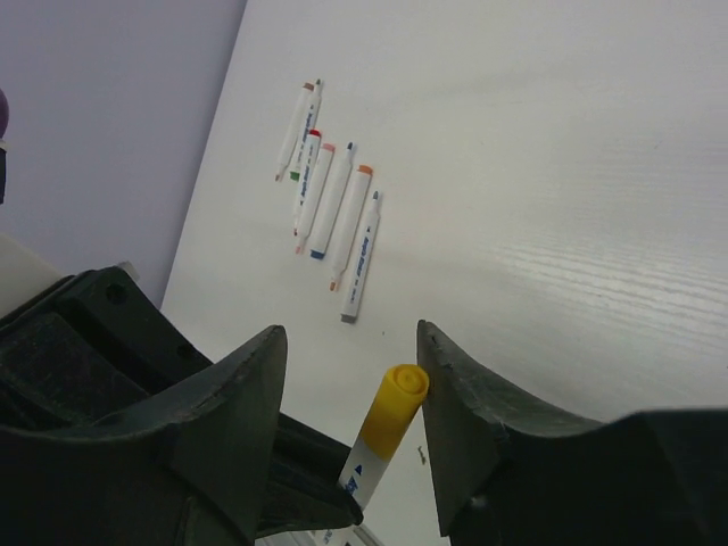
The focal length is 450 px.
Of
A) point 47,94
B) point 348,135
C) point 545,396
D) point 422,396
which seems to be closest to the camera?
point 422,396

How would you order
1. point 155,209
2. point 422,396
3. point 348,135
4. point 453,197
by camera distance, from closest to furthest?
point 422,396
point 453,197
point 348,135
point 155,209

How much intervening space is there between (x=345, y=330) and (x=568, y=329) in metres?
0.186

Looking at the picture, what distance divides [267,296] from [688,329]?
1.235 feet

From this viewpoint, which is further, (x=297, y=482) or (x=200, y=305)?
(x=200, y=305)

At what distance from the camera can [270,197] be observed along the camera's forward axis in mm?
519

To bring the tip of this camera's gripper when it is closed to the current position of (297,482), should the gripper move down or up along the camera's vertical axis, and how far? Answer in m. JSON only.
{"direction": "down", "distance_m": 0.049}

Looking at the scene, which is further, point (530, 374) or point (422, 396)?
point (530, 374)

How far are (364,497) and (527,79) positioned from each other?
268 millimetres

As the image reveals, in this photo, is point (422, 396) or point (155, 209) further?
point (155, 209)

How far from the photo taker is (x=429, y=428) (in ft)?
0.384

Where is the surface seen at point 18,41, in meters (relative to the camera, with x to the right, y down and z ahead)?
(-0.436, -0.295, 0.559)

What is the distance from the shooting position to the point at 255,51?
643 mm

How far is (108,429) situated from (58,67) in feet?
2.318

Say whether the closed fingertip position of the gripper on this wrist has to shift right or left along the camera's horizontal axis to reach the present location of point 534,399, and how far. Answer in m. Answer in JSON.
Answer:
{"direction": "right", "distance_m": 0.037}

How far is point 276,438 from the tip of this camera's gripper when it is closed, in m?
0.046

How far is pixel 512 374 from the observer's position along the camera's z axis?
0.257 metres

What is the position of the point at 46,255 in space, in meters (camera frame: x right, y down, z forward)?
(-0.451, -0.029, 0.625)

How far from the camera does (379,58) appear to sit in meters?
0.415

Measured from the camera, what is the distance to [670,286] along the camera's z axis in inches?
8.10

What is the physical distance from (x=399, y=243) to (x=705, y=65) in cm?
20.7

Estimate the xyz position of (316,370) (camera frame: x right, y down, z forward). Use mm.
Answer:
(-43, 82, 394)

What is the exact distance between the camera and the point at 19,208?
1.953 ft

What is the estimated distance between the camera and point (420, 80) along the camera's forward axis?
1.204 ft

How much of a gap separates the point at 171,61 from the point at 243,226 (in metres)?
0.321

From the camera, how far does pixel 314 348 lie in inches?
15.80

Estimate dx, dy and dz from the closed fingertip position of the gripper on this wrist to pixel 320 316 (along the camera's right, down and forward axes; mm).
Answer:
(-36, 17, 256)
